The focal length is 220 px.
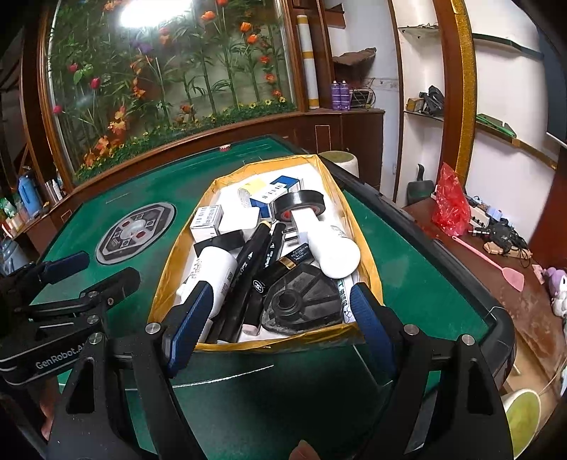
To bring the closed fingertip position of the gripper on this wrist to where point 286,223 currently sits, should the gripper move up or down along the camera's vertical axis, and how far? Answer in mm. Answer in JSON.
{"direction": "up", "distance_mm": 46}

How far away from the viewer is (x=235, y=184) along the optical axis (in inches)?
14.59

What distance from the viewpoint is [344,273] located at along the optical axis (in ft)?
0.563

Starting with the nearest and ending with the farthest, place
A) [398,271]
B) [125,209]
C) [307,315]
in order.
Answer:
[307,315], [398,271], [125,209]

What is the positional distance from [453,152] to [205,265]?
1227 mm

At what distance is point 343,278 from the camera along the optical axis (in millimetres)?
178

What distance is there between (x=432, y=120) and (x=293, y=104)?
0.926 metres

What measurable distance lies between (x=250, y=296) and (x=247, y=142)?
0.651 metres

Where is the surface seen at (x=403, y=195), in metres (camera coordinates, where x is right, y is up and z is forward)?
(0.805, 0.237, 1.264)

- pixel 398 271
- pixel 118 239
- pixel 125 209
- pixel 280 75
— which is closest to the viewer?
pixel 398 271

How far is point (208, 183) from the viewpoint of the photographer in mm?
465

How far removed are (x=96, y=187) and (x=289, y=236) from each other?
5.025 feet

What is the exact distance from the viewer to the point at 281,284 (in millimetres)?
186

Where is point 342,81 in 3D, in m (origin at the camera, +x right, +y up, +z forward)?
(0.413, 1.000, 1.165)

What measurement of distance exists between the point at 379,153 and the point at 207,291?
1.754 m

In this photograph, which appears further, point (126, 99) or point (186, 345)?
point (126, 99)

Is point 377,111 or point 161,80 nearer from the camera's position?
point 161,80

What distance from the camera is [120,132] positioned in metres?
1.026

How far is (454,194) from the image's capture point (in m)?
0.732

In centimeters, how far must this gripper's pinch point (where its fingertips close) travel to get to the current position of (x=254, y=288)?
6.4

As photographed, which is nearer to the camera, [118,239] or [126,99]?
[118,239]

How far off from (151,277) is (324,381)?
0.239 m

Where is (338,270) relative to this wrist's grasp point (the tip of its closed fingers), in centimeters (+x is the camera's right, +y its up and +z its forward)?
(4.6, 0.5, 4.1)

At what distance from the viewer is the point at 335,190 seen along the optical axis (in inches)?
9.77

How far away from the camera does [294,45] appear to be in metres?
1.064

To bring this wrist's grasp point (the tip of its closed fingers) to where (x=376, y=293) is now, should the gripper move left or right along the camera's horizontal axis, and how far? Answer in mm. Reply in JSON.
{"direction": "right", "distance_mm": 66}

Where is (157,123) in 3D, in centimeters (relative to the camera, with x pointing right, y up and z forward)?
(-79.9, 70.1, 113.0)
